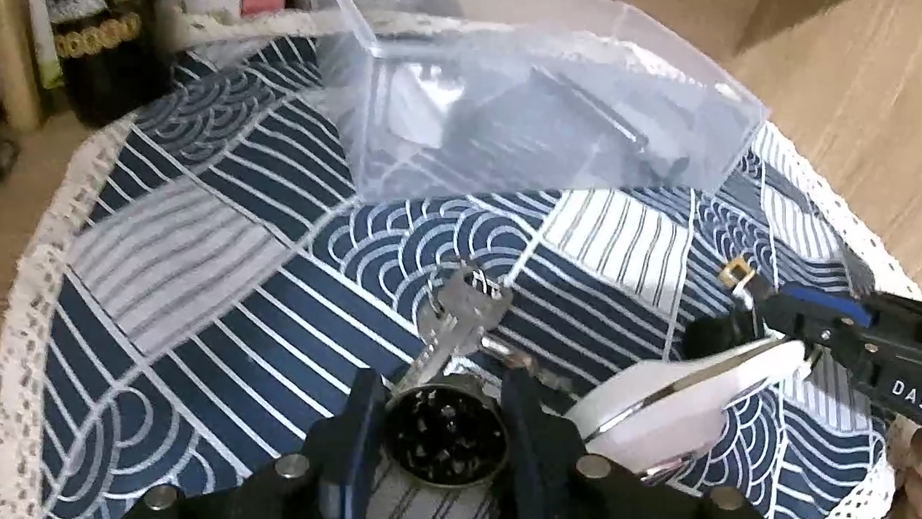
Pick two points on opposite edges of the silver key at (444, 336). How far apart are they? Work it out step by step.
True size ≈ 2.1 cm
Edge pixels: (419, 315), (466, 354)
Size in the image = sqrt((466 - 419)^2 + (354 - 315)^2) = 61 px
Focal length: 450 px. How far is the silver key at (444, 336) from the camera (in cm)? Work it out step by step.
Depth = focal length * true size / size in the image = 450 * 2.1 / 61 = 15.5 cm
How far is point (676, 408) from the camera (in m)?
0.11
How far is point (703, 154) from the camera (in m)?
0.23
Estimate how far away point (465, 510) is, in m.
0.12
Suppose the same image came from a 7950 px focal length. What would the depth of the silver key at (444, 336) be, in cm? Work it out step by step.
Depth = focal length * true size / size in the image = 7950 * 2.1 / 61 = 273.7 cm
